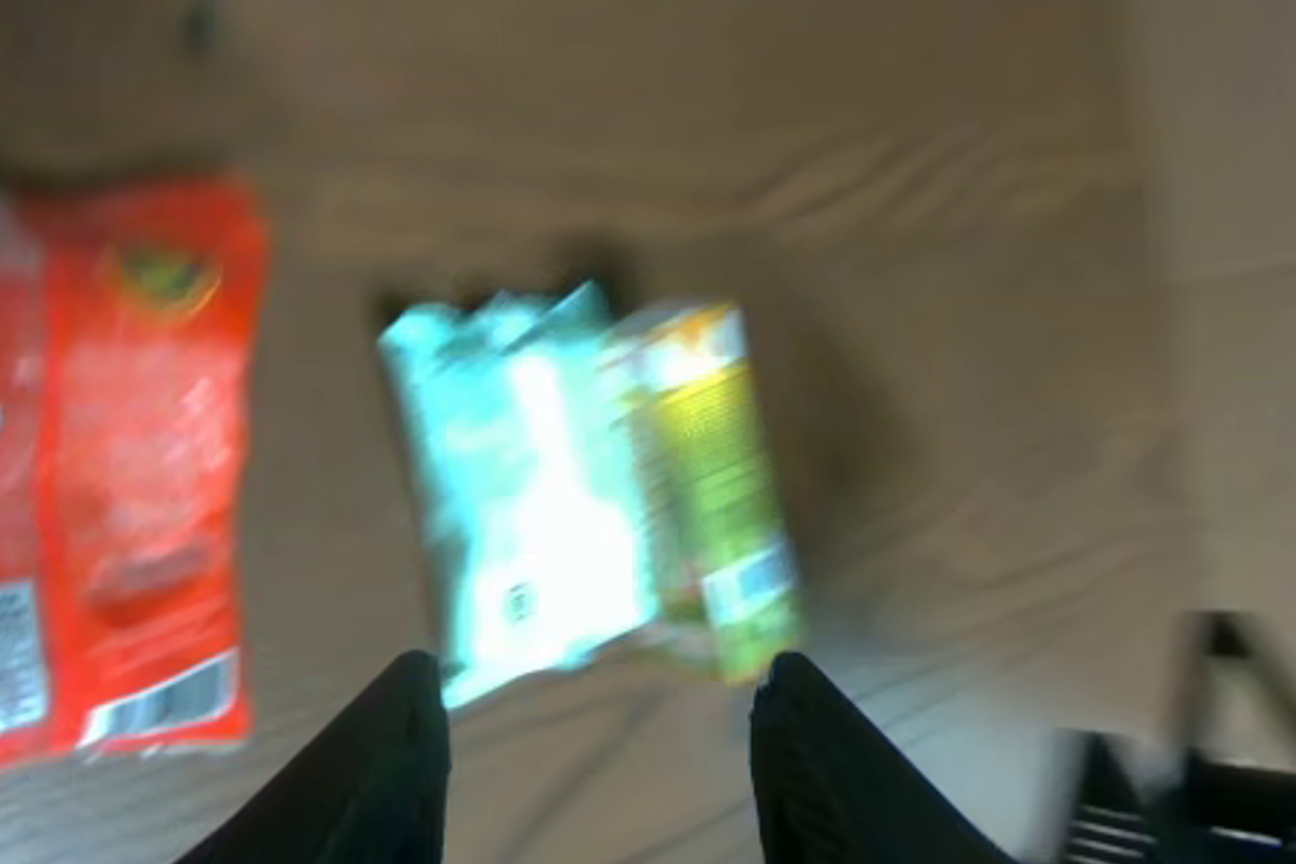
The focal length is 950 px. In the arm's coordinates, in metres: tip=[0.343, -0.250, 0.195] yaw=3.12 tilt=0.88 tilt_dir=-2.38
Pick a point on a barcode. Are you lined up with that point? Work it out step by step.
Barcode: at (189, 700)
Spot straight below the gripper: (122, 568)
Error right in the picture ~ 0.021 m
Error up in the picture ~ -0.035 m
Picture right, in the arm's axes = (cos(yaw), sin(yaw)) = (cos(3.12), sin(3.12)) = (-1.000, 0.022)
Picture up, in the arm's axes = (-sin(yaw), cos(yaw)) = (-0.022, -1.000)
Move = error right * picture right + error up * picture up = 0.021 * (-1.000, 0.022) + (-0.035) * (-0.022, -1.000) = (-0.020, 0.035) m
Target = tip + move = (0.343, -0.250) + (-0.020, 0.035) = (0.323, -0.215) m
Length of the move = sqrt((-0.020)**2 + 0.035**2) = 0.040 m
Lined up (within 0.02 m)? 0.040 >= 0.02, so no
